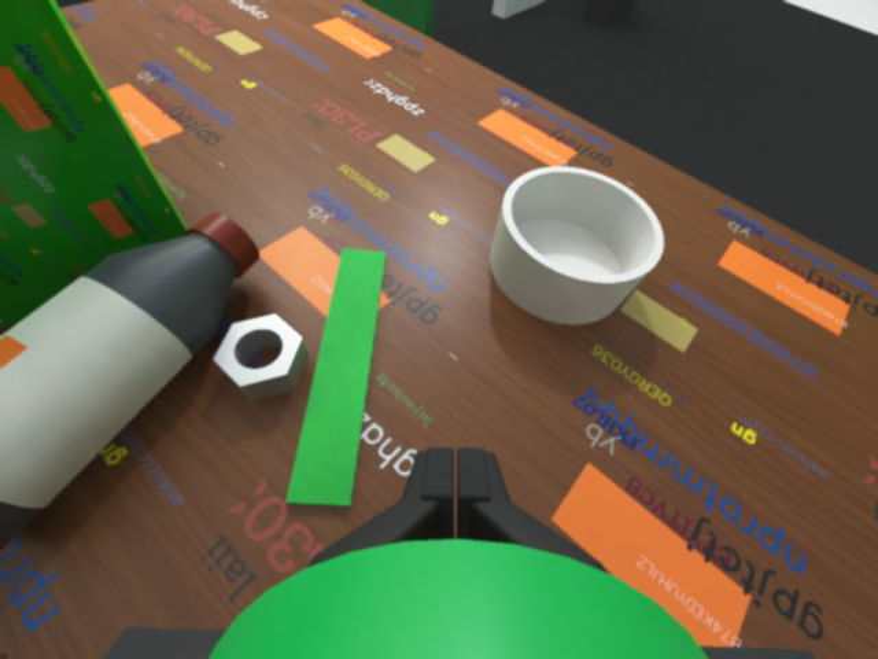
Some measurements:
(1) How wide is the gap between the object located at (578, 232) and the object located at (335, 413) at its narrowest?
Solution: 0.06 metres
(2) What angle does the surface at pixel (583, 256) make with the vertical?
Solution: 90°
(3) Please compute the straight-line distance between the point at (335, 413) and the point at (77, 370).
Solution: 0.09 metres
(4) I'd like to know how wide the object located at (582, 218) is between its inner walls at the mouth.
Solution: 0.08 metres
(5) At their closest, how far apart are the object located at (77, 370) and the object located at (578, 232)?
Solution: 0.12 metres
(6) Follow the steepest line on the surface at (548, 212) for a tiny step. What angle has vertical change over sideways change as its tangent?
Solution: 86°
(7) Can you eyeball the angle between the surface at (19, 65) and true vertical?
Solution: 0°
